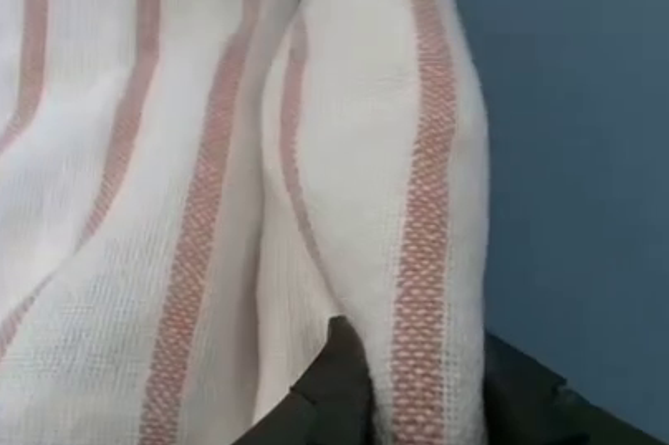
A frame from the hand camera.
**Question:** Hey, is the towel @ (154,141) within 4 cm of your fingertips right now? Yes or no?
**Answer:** No

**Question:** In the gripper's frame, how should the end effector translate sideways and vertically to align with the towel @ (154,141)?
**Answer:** Left by 6.2 cm, up by 3.6 cm

